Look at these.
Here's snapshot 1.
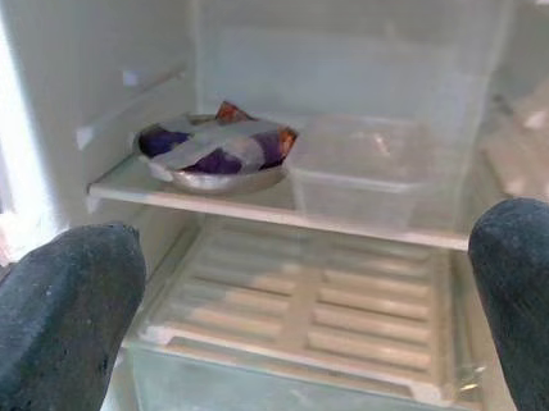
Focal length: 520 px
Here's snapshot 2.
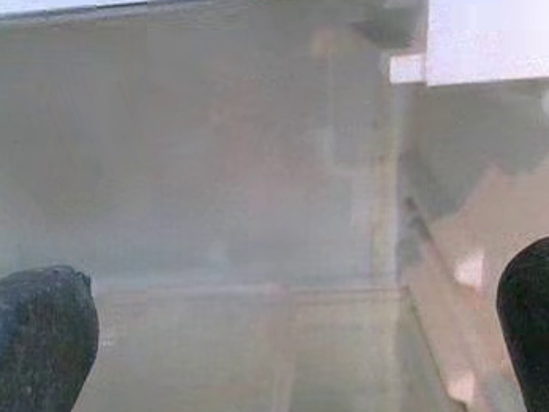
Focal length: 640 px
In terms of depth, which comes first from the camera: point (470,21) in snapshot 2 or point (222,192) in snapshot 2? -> point (470,21) in snapshot 2
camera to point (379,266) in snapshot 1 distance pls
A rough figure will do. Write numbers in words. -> sixty-four centimetres
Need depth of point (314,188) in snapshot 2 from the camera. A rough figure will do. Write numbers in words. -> forty-two centimetres
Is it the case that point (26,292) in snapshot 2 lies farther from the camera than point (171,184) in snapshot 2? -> no
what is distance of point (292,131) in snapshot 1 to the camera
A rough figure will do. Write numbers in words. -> fifty-three centimetres
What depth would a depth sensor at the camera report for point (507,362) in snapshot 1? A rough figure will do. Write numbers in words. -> nine centimetres
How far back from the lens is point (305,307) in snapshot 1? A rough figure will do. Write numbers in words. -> fifty-eight centimetres
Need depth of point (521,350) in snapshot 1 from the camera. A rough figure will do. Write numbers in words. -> eight centimetres
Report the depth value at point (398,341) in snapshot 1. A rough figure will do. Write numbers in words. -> fifty-three centimetres
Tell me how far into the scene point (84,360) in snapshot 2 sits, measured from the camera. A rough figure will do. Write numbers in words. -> nine centimetres
